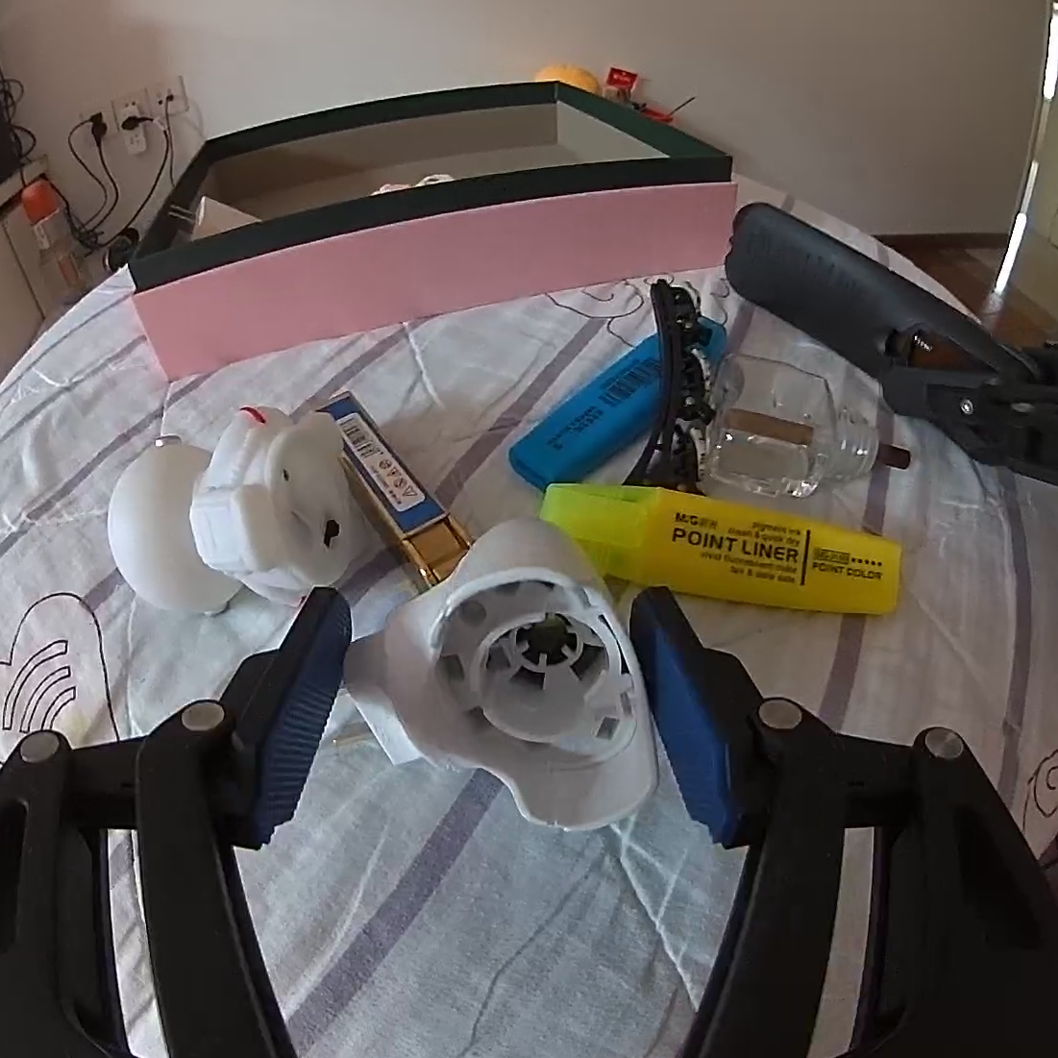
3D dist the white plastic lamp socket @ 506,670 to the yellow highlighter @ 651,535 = 6 cm
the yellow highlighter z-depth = 15 cm
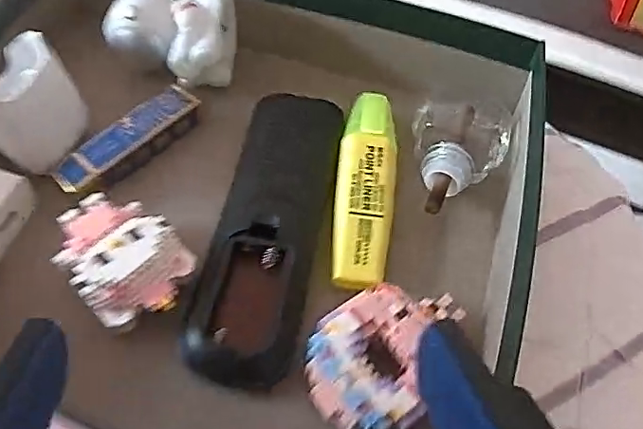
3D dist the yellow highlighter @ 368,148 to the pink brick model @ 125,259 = 12 cm
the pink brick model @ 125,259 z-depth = 22 cm
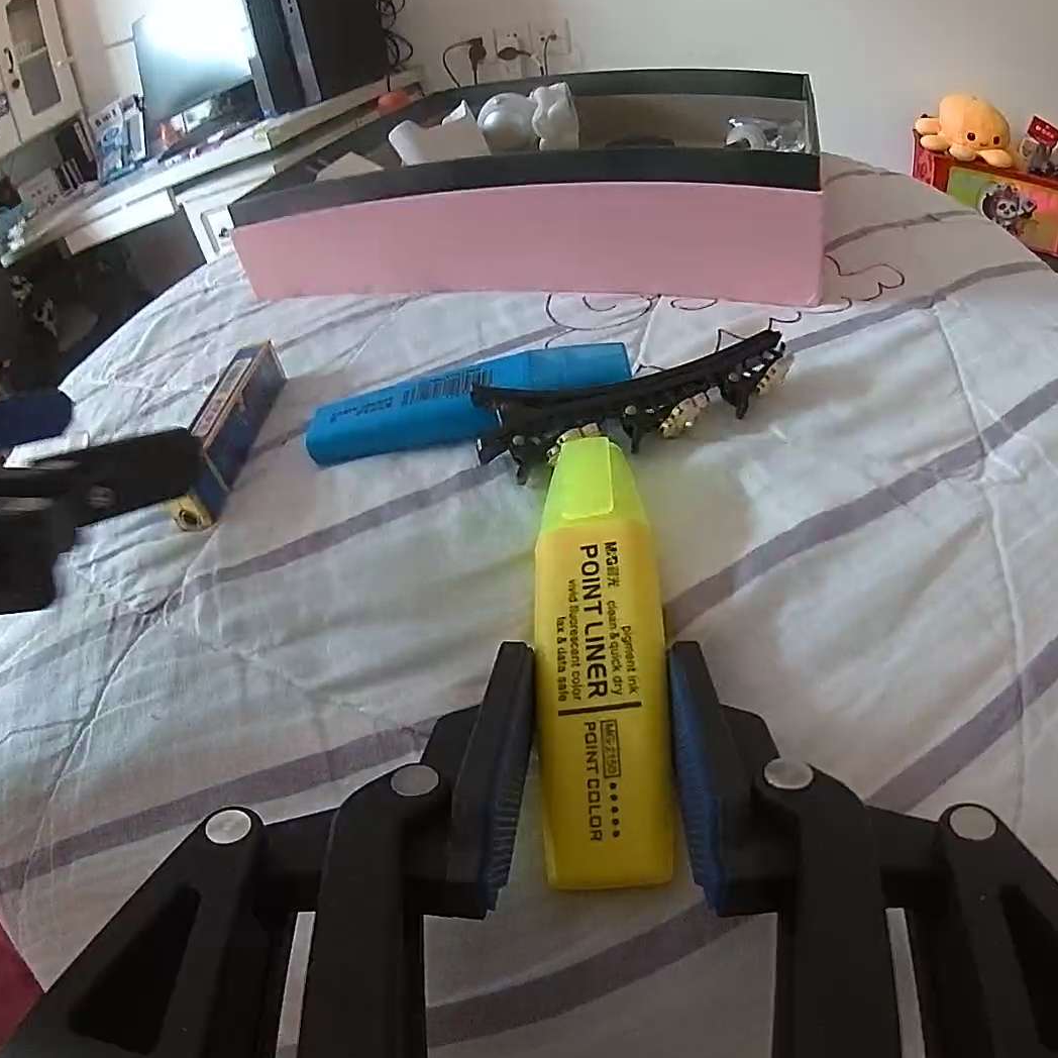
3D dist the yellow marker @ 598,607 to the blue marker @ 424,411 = 9 cm
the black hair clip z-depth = 17 cm
